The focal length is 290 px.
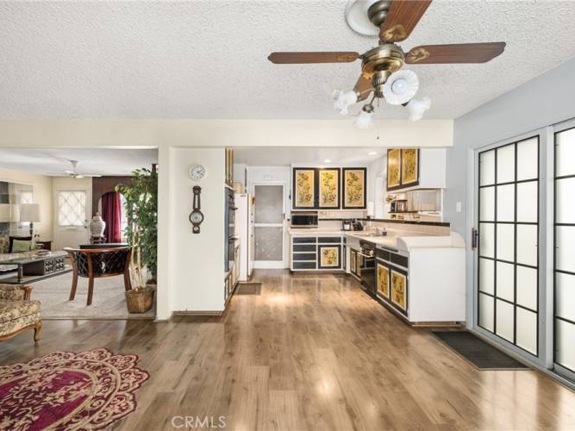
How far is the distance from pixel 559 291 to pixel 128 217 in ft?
15.8

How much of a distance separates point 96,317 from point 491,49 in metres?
4.60

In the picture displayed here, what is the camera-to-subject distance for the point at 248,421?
1854mm

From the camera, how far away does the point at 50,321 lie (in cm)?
356

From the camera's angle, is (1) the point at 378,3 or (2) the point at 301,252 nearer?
(1) the point at 378,3

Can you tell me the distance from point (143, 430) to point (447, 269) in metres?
3.27

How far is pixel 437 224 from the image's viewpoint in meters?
3.99

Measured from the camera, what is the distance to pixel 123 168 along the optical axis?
7028mm

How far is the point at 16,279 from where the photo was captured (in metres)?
5.34

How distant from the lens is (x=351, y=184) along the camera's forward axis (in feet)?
22.1

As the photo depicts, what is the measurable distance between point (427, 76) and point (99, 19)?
2407 millimetres

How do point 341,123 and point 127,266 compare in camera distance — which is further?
point 127,266

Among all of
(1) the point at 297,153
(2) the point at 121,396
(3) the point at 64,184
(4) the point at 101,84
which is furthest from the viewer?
(3) the point at 64,184

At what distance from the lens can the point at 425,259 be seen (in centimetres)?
342

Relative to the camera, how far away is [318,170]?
670cm

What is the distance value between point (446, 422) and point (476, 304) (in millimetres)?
1864

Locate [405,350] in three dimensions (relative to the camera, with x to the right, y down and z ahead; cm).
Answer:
(113, 130, 285)

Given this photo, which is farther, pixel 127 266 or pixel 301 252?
pixel 301 252

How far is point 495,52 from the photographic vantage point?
1466 mm

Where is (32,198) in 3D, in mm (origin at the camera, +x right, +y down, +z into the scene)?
(-6930, -460, 7890)

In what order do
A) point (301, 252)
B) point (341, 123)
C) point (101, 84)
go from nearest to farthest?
1. point (101, 84)
2. point (341, 123)
3. point (301, 252)

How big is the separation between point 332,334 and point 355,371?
76cm

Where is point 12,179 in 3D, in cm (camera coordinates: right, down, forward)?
(-702, -92, 741)
